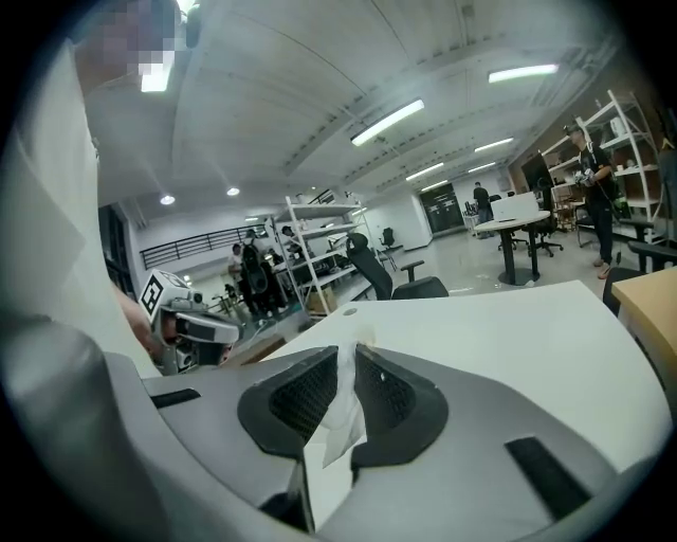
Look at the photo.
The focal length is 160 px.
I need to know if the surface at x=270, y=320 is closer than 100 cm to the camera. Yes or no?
no
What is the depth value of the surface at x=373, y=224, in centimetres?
Roughly 577 cm from the viewpoint.
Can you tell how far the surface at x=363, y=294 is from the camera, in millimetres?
Depth: 3103 mm.
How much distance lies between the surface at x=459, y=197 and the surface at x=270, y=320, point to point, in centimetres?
Somewhere around 688 cm.
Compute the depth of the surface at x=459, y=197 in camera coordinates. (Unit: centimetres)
It's roughly 485 cm from the lens.
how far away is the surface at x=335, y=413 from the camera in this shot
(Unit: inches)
I'd estimate 8 in.
